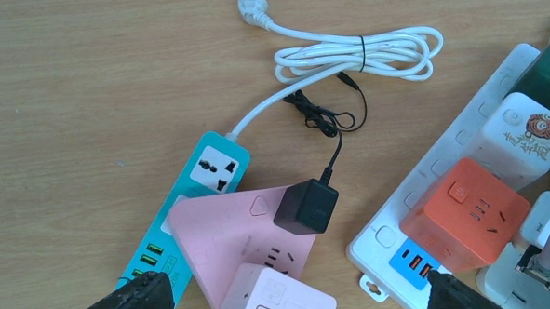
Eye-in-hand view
The straight-line distance between the gripper tips and the pink power strip is 196 millimeters.
Along where the gripper points, the separation between its tips and the black plug at (x=307, y=205) is 149 millimeters.
Taken left-right from the claw, the black plug at (x=307, y=205) is located 6 millimeters right.
